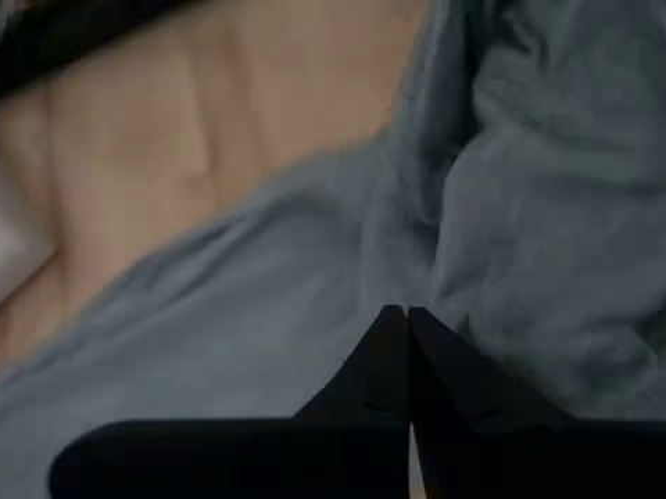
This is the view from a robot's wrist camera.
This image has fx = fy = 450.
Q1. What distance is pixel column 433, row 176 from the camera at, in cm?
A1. approximately 24.2 centimetres

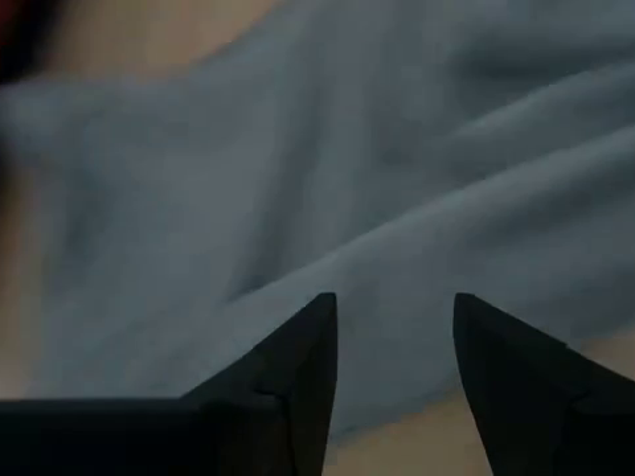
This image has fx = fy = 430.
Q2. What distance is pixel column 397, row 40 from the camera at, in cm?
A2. approximately 19.3 centimetres

